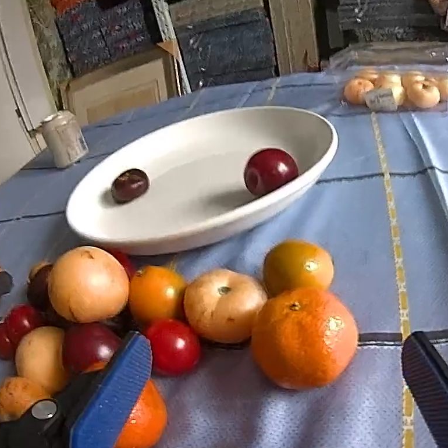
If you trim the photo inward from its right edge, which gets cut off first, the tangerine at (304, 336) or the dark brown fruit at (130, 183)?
the tangerine
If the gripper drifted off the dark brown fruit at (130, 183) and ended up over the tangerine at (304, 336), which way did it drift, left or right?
right
